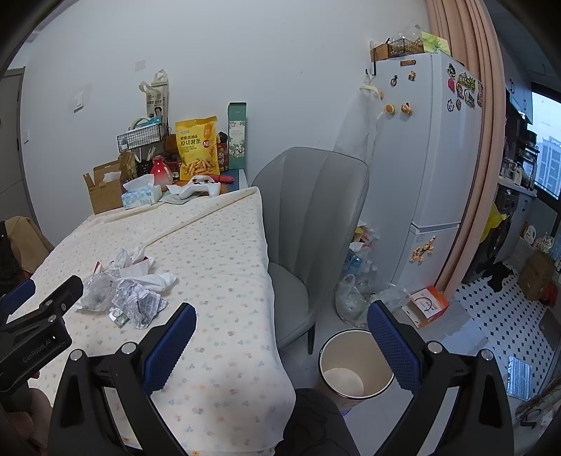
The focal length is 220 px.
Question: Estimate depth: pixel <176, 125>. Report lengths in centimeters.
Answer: around 82.8 cm

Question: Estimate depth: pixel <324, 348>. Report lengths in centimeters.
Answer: around 55.6 cm

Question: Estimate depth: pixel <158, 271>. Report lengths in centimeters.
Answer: around 37.4 cm

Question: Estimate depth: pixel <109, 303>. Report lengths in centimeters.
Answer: around 27.8 cm

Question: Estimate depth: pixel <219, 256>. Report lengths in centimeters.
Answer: around 42.4 cm

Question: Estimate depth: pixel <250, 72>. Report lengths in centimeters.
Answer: around 92.2 cm

